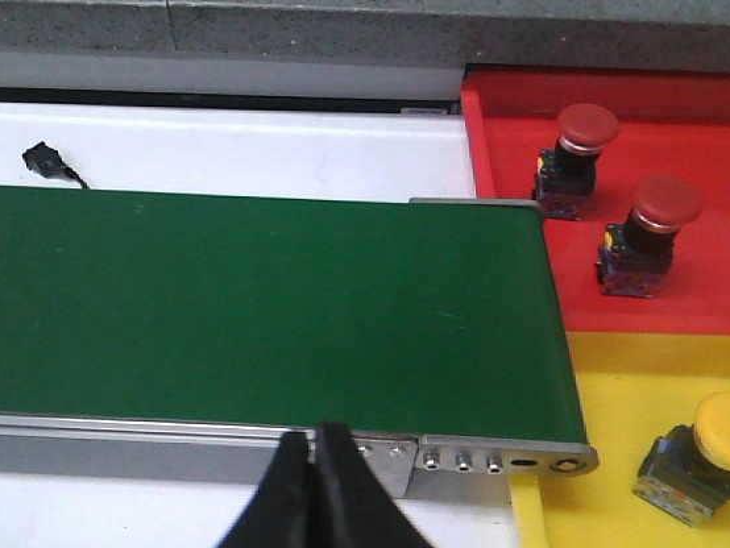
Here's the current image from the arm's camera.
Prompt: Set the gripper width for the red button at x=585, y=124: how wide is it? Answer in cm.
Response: 3.6 cm.

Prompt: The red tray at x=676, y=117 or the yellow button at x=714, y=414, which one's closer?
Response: The yellow button.

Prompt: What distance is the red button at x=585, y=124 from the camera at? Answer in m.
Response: 0.414 m.

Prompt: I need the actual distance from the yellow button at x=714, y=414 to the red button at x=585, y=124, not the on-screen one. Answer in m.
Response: 0.203 m.

